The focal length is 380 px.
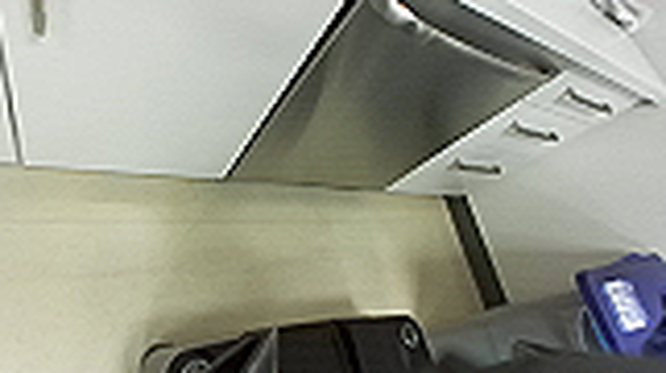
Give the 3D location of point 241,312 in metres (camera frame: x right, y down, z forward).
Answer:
(-0.253, 0.350, 1.036)

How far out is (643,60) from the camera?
1140mm

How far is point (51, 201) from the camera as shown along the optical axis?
0.91 metres

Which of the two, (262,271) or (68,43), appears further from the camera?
(262,271)

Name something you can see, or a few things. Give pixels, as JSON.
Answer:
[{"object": "dishwasher", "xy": [395, 105]}]

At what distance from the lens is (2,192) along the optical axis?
0.86 meters

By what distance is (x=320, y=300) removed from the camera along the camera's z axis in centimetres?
119.0

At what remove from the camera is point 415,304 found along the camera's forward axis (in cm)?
139.5

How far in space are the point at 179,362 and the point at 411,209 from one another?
3.766 ft

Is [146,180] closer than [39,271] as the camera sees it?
No

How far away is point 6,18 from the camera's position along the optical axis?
532mm

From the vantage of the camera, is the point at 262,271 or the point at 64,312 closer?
the point at 64,312

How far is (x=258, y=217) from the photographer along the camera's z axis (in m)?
1.20

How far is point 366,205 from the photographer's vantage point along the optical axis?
148.3cm

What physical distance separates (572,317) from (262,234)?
0.84 metres

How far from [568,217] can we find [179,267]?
4.259ft

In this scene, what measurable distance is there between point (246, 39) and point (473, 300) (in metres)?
1.40

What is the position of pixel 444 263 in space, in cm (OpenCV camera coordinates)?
(46.8, 32.2, 158.5)
